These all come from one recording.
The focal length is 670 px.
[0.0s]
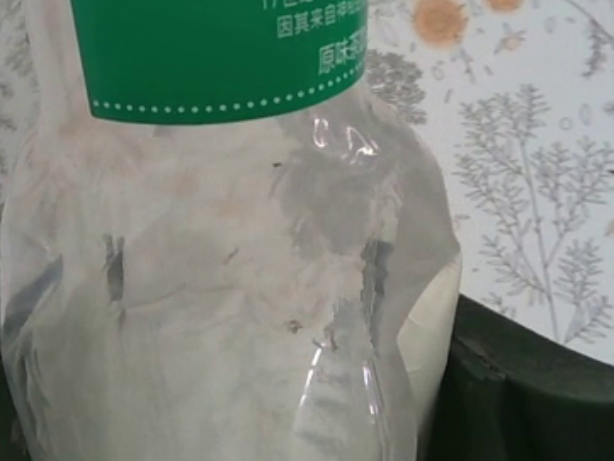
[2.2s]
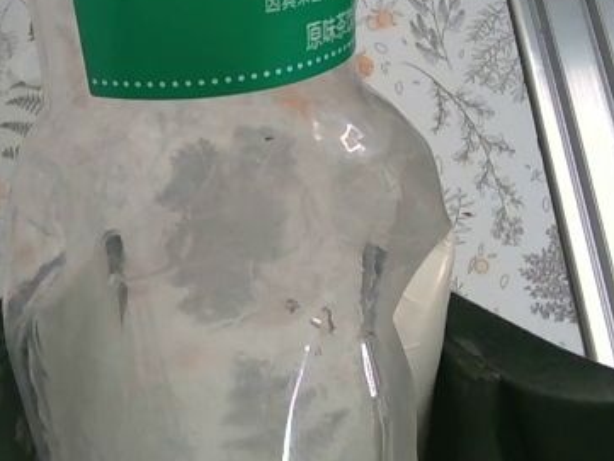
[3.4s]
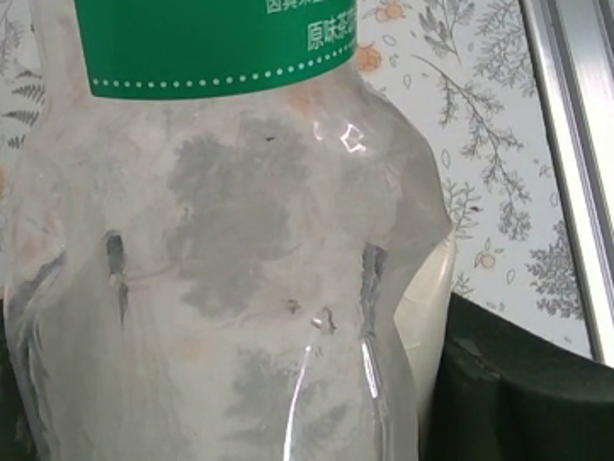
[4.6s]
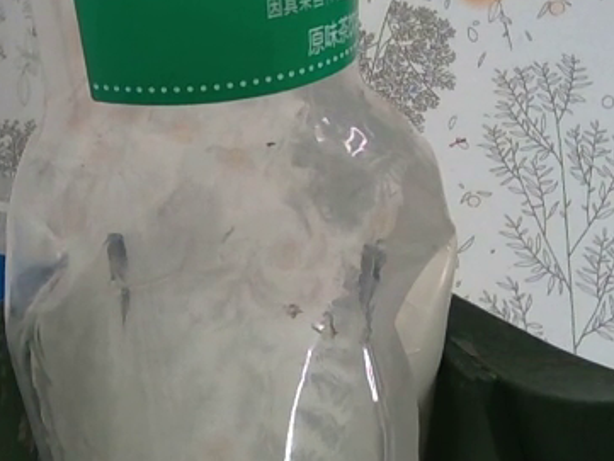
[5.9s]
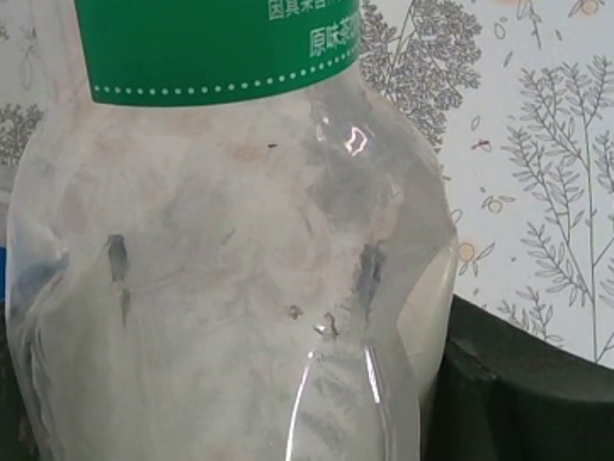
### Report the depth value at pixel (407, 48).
348 millimeters

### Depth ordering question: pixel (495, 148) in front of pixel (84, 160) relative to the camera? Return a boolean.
false

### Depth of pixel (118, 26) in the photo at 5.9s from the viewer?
65 millimeters

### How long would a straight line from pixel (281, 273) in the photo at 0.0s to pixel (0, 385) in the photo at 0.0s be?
36 millimeters

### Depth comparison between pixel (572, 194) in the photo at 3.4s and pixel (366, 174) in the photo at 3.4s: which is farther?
pixel (572, 194) in the photo at 3.4s

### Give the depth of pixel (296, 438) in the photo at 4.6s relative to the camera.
80 millimeters

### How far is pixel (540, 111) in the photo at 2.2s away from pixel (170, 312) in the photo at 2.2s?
377 millimeters

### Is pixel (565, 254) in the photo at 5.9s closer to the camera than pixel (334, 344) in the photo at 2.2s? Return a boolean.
false

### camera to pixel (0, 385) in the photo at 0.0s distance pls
77 millimeters

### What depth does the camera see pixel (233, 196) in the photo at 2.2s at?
73 millimeters

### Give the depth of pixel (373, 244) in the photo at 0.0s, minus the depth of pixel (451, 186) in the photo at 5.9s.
-258 millimeters

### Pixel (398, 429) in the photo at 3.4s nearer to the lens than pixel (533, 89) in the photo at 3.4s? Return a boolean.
true

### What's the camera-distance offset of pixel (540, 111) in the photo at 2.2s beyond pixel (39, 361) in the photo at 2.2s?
330 millimeters

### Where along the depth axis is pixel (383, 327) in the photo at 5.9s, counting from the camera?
81 millimeters

